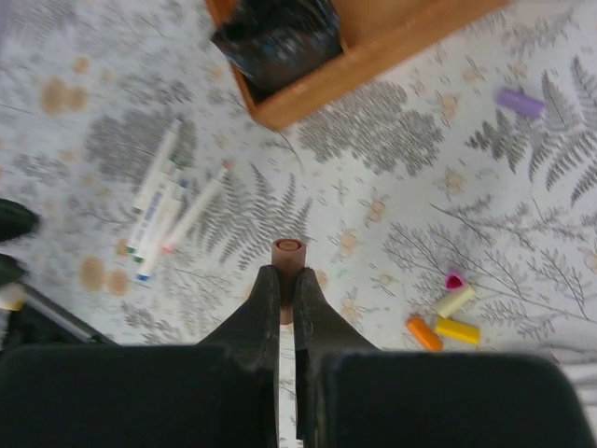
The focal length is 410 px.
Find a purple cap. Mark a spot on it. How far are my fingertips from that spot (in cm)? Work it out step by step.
Where the fingertips would meet: pixel (289, 276), depth ≈ 14.9 cm
Purple cap: pixel (528, 106), depth ≈ 28.1 cm
Ahead = object depth - fingertip depth = 28.1 - 14.9 = 13.2 cm
Right of the fingertips ≈ 16.7 cm
Down from the fingertips ≈ -10.3 cm
Distance = √(ahead² + right² + down²) = √(13.2² + 16.7² + (-10.3)²) = 23.6 cm
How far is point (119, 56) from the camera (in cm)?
43.9
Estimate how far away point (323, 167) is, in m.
0.346
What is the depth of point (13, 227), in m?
0.135
